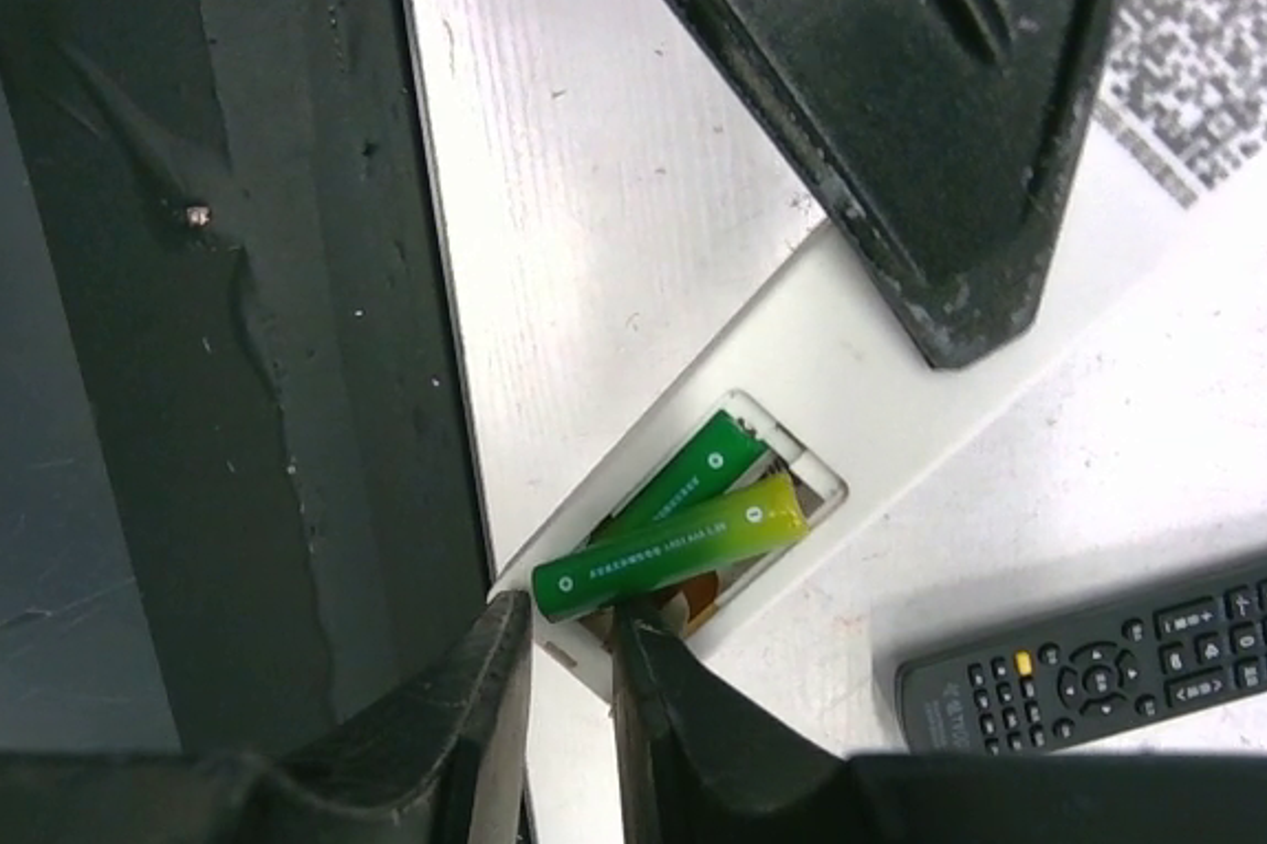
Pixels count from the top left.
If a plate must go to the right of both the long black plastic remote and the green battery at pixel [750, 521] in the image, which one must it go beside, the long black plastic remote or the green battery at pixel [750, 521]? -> the long black plastic remote
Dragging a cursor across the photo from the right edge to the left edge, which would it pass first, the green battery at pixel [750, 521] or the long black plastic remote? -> the long black plastic remote
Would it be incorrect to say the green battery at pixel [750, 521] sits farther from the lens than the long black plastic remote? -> yes
